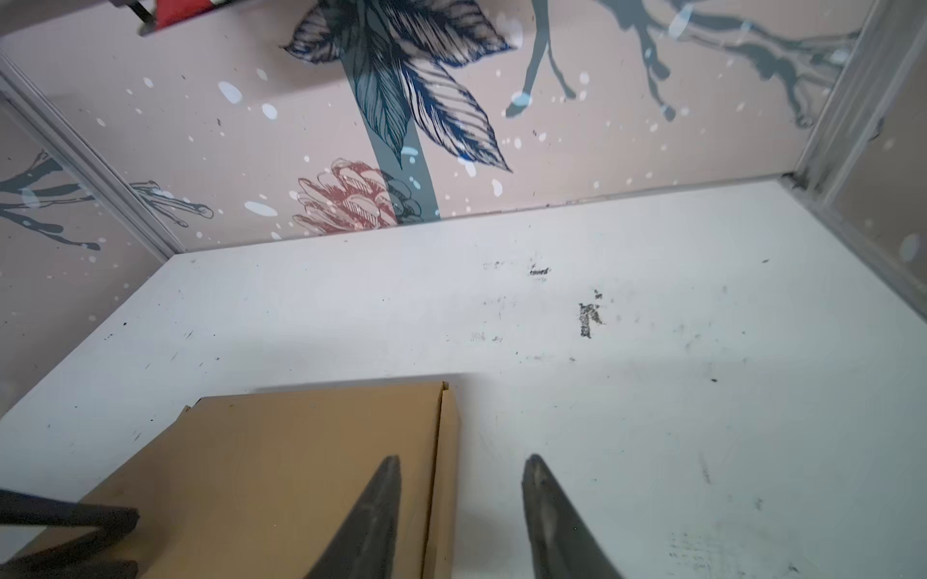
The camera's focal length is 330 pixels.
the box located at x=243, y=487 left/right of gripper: Left
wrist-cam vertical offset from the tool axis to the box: 142 millimeters down
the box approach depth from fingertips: 88 millimeters
